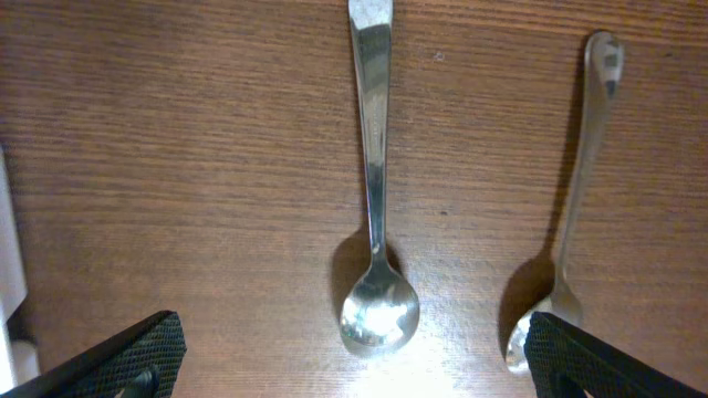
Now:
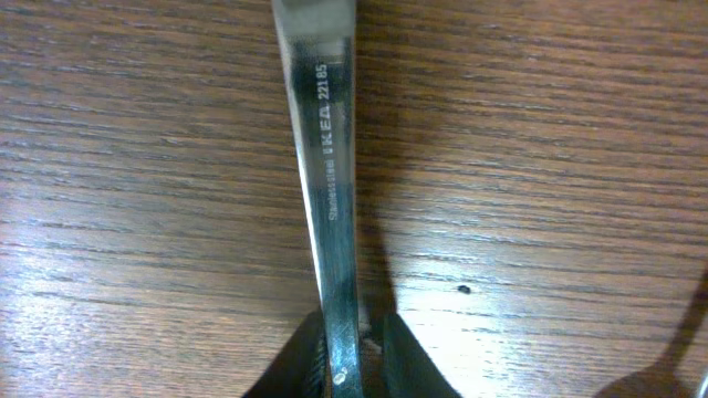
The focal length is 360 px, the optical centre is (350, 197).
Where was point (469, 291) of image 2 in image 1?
[446, 214]
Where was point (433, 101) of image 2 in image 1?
[426, 120]
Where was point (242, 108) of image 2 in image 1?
[339, 123]
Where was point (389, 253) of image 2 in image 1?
[406, 195]
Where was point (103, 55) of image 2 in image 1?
[277, 99]
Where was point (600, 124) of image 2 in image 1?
[499, 129]
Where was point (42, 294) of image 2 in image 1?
[220, 225]
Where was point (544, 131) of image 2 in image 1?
[475, 133]
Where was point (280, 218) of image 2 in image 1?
[353, 177]
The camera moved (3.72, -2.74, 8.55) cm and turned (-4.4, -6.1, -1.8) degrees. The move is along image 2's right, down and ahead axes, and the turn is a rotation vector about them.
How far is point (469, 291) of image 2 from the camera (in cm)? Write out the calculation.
In image 1: (446, 214)
Lens distortion: small
Without the rotation = (446, 214) rotated by (4.4, 6.1, 1.8) degrees = (488, 190)
Parallax in y = 190 - 291 = -101 px
Pixels from centre = 190 - 197 = -7 px
Depth = (focal length × move down - pixels from centre × move ahead) / parallax = (360 × (-2.74) - (-7) × 8.55) / (-101) = (-986.4 - (-59.85)) / (-101) = -926.55 / (-101) = 9.2 cm
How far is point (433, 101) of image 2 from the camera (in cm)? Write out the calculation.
In image 1: (426, 120)
Lens distortion: small
Without the rotation = (426, 120) rotated by (4.4, 6.1, 1.8) degrees = (472, 91)
Parallax in x = 472 - 433 = 39 px
Pixels from centre = 472 - 350 = 122 px
Depth = (focal length × move right - pixels from centre × move ahead) / parallax = (360 × 3.72 - 122 × 8.55) / 39 = (1339.2 - 1043.1) / 39 = 296.1 / 39 = 7.6 cm
